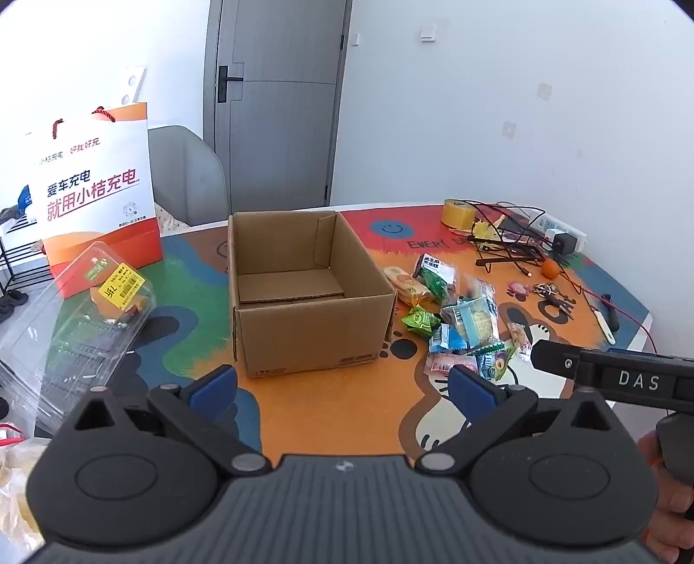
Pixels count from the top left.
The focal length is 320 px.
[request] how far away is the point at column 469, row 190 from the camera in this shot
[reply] 113 centimetres.
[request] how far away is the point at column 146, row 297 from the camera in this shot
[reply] 35 centimetres.
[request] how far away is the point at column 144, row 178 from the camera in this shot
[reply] 40 centimetres.
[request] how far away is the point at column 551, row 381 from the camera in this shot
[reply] 35 centimetres.
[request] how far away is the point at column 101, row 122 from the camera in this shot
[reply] 30 centimetres.
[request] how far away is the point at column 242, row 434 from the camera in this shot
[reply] 27 centimetres.
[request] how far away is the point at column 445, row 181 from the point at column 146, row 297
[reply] The distance is about 120 centimetres.
